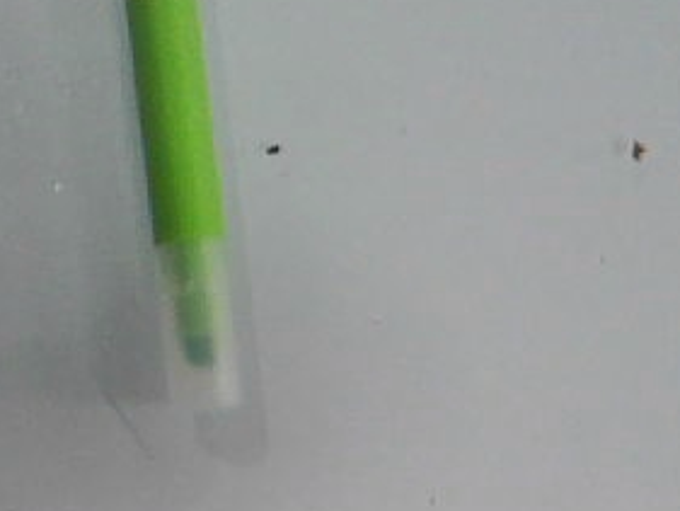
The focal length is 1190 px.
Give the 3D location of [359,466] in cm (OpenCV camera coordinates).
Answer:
(0.4, 4.7, 26.8)

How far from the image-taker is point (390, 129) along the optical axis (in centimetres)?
28.0

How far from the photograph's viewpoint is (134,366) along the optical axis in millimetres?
262

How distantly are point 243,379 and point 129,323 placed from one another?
2.8 cm

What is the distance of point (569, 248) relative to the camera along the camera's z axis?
0.28 m

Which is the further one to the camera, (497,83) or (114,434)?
(497,83)

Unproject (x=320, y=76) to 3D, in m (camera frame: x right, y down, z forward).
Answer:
(-0.005, -0.041, 0.279)

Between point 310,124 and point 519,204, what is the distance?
51 mm

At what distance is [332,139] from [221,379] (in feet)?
0.20

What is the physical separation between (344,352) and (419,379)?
1.8cm

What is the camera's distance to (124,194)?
0.27 m

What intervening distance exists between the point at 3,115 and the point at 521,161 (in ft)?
0.39

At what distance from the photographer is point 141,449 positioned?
25.9 centimetres

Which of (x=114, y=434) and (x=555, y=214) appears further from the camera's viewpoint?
(x=555, y=214)

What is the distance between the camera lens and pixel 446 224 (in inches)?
11.00

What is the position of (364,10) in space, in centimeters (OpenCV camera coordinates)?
(0.5, -5.6, 28.3)

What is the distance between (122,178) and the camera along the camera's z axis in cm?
26.8

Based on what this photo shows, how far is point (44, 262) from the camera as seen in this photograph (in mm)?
261

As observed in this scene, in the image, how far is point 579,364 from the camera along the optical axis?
28.0cm

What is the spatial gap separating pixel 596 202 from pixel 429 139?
0.04m
